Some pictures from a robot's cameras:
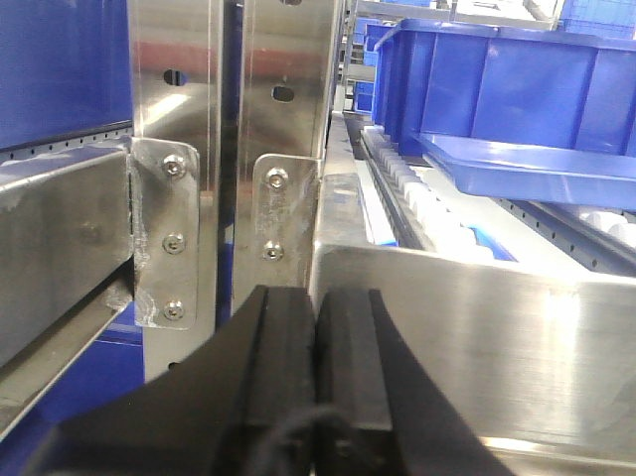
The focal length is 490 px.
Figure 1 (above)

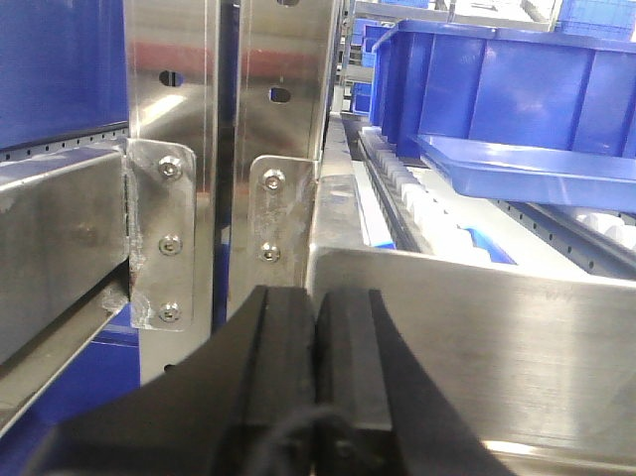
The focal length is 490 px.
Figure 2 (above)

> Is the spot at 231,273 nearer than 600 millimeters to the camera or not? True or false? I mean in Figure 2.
True.
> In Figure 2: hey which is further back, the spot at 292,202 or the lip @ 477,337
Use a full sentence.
Between the spot at 292,202 and the lip @ 477,337, the more distant from the lens is the spot at 292,202.
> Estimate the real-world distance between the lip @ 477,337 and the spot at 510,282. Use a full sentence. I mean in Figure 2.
The distance from the lip @ 477,337 to the spot at 510,282 is 23 millimeters.
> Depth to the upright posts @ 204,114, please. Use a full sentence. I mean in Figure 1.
The upright posts @ 204,114 lies at roughly 252 millimeters from the camera.
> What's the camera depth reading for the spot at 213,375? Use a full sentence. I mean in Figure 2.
Relative to the camera, the spot at 213,375 sits at a depth of 75 millimeters.
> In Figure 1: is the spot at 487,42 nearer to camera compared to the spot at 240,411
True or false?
False.
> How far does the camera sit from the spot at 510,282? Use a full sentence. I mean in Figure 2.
The camera is separated from the spot at 510,282 by 165 millimeters.
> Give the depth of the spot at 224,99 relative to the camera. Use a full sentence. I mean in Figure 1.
Measured from the camera, the spot at 224,99 is 251 millimeters away.
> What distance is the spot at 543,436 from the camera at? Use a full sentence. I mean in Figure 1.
The spot at 543,436 sits 185 millimeters from the camera.
